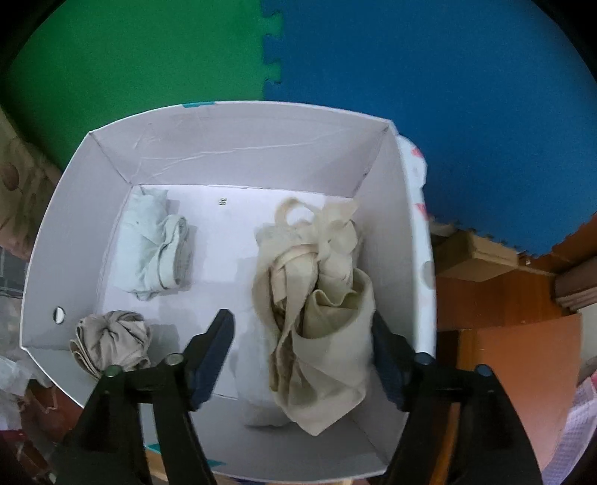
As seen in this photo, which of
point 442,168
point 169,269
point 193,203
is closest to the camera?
point 169,269

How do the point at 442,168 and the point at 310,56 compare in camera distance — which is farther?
the point at 442,168

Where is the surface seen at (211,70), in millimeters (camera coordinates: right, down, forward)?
(-136, -290, 258)

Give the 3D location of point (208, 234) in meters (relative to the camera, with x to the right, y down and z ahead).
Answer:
(-0.090, -0.020, 0.220)

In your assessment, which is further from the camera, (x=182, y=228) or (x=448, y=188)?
(x=448, y=188)

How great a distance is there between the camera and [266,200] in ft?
0.772

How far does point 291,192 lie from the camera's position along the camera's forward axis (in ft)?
0.786

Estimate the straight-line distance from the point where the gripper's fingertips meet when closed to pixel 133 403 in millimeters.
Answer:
98

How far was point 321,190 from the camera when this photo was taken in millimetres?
235

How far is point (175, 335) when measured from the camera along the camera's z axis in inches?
7.11

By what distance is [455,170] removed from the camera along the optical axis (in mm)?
351

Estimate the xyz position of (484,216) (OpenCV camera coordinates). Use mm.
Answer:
(464, -94, 425)

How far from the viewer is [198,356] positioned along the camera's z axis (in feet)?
0.240

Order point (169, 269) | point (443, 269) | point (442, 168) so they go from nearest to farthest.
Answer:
1. point (169, 269)
2. point (442, 168)
3. point (443, 269)

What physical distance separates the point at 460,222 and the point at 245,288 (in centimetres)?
53.9

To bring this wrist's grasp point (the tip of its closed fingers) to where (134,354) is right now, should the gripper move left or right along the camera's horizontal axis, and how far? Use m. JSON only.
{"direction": "left", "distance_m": 0.112}

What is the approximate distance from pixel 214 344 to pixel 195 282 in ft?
0.446

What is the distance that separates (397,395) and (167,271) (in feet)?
0.584

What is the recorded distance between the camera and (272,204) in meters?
0.234

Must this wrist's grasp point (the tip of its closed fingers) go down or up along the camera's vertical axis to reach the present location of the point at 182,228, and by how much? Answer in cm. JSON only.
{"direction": "up", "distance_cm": 5.9}

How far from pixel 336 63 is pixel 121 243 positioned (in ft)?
1.161

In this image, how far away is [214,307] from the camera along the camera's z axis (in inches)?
7.72

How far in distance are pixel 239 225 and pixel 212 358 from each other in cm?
16.3

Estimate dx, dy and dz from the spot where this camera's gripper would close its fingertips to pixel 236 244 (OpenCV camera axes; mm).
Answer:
(-61, -46, 89)

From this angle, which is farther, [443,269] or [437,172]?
[443,269]

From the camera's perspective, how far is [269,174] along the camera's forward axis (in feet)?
0.725

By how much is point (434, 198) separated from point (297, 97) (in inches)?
13.76
